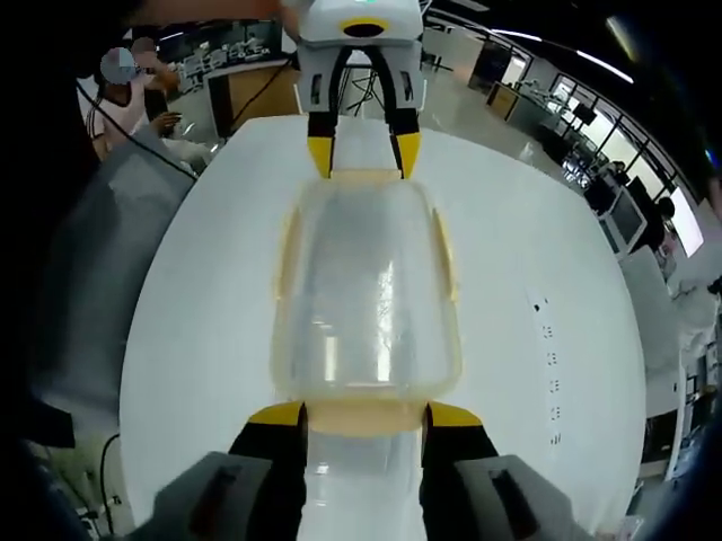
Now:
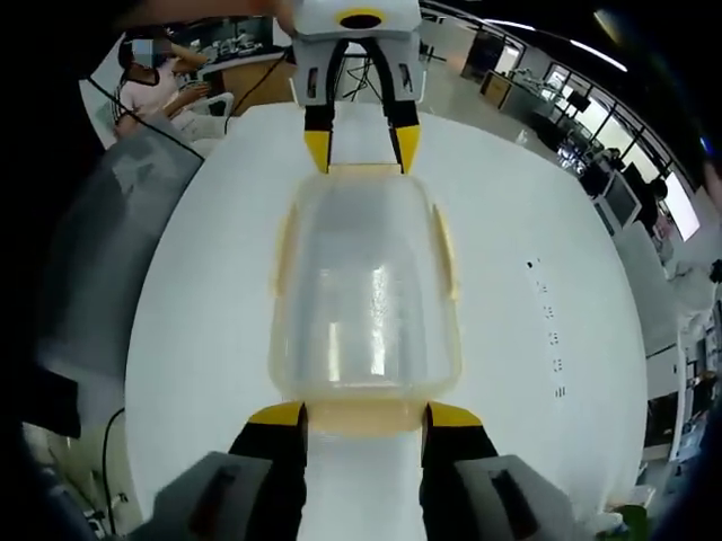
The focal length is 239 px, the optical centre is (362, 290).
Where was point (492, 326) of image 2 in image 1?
[491, 359]
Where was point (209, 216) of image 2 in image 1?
[203, 233]
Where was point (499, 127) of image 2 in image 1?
[504, 142]
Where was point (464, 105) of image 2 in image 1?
[470, 116]
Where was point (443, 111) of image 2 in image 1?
[449, 122]
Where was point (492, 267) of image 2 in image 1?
[495, 297]
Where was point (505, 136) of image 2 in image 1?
[509, 153]
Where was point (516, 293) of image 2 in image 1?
[517, 324]
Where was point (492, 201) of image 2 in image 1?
[498, 223]
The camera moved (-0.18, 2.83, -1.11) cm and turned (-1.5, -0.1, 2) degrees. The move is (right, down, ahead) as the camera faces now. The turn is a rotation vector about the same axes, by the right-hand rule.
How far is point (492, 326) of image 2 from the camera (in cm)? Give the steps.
Match in image 1: (491, 359)
Lens distortion: too large to triangulate
Depth by eye ≈ 26.6 cm
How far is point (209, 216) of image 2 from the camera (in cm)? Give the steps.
Match in image 1: (203, 233)
Lens distortion: too large to triangulate
Depth by eye ≈ 28.5 cm
